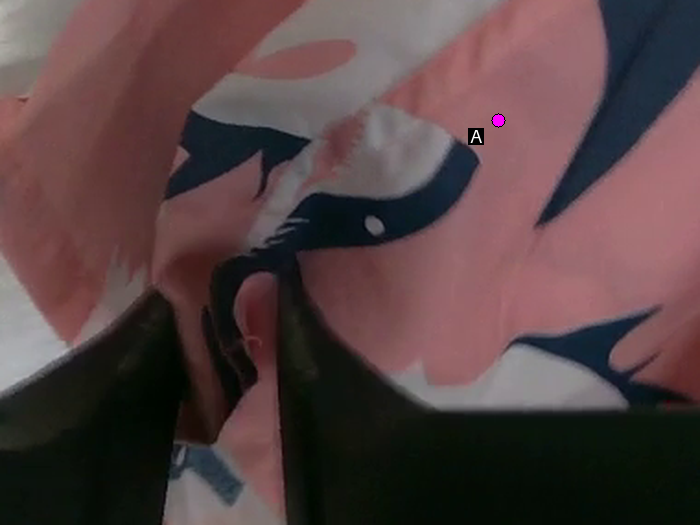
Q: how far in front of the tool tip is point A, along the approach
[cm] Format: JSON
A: {"value_cm": 1.5}
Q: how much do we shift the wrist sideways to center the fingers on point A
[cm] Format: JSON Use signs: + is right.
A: {"right_cm": 5.1}
